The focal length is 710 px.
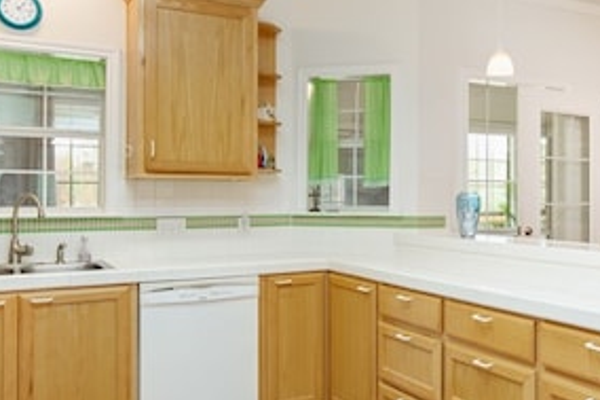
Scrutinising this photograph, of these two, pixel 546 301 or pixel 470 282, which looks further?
pixel 470 282

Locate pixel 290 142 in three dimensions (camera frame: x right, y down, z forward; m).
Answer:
(-0.04, -0.36, 4.77)

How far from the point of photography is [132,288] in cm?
371

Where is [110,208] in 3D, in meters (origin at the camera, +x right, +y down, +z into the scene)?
(-1.07, 0.07, 4.36)

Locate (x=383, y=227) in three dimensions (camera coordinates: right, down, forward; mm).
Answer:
(549, 180, 4565)

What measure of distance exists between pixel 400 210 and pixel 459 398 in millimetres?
1842

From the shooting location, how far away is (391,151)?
4.61 m

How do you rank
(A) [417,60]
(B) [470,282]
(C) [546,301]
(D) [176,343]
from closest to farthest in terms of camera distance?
(C) [546,301] → (B) [470,282] → (D) [176,343] → (A) [417,60]

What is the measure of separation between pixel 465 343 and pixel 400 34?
2416 mm

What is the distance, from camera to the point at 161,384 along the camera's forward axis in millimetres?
3736

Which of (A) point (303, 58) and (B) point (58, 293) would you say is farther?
(A) point (303, 58)

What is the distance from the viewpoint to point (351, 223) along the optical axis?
4663mm

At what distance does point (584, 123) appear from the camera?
5291mm

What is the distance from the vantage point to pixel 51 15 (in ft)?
14.1

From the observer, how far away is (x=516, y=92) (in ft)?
16.4

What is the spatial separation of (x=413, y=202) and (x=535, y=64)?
1509 mm

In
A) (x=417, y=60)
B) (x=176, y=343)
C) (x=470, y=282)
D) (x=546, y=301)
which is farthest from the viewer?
(x=417, y=60)

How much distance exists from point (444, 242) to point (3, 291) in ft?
7.15

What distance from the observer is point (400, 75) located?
4.59 meters

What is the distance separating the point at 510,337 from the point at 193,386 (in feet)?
6.25

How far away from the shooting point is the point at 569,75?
17.1 feet

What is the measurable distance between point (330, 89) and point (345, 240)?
39.3 inches
